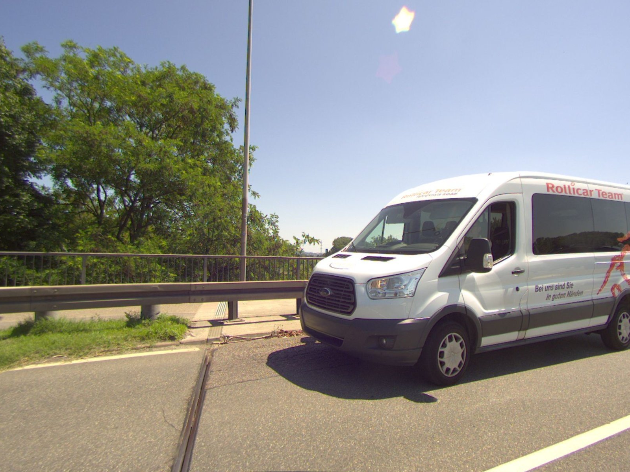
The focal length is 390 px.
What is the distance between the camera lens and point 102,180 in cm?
1067

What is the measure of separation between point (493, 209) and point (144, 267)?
7371 mm

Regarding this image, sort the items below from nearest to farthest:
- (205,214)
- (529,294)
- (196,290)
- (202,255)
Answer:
(529,294), (196,290), (205,214), (202,255)

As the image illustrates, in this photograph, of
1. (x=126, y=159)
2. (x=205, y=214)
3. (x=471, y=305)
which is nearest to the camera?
(x=471, y=305)

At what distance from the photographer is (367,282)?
4698 mm

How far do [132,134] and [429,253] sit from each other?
914cm

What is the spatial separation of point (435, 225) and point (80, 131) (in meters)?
8.35

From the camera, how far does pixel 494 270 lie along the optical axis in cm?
460

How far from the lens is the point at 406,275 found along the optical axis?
174 inches

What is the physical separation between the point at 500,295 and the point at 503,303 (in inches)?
3.6

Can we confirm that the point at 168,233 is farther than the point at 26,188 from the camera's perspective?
No

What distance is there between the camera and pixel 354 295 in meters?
5.07

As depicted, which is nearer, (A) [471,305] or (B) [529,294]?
(A) [471,305]

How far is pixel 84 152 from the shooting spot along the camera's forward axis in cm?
1131

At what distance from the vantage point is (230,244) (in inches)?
391

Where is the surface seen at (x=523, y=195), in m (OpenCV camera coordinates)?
(2.56, -0.48, 4.94)

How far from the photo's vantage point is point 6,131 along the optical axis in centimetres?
1055

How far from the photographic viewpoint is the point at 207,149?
14.3 metres

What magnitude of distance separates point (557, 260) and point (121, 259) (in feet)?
26.0

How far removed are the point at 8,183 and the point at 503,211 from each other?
41.2ft

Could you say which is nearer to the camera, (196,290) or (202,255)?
(196,290)

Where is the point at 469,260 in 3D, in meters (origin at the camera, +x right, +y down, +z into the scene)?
(1.72, 0.27, 4.41)

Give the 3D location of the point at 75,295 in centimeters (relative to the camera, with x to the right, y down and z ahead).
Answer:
(-317, 76, 495)
